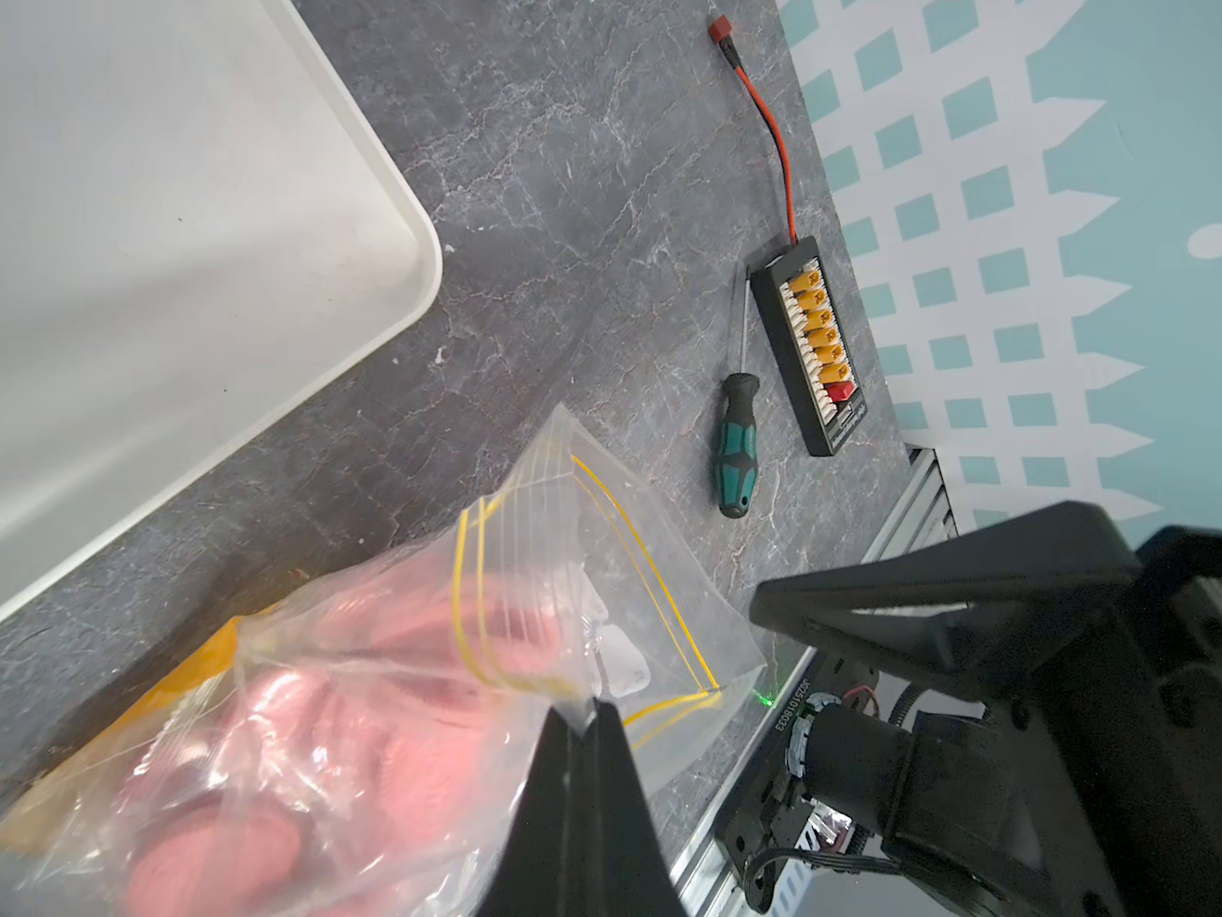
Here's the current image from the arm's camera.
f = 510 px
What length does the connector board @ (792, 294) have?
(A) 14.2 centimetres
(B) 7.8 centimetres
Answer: A
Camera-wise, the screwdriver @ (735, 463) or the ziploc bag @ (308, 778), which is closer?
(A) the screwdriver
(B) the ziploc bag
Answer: B
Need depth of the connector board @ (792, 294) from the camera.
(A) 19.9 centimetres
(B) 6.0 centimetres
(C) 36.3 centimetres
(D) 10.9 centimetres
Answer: C
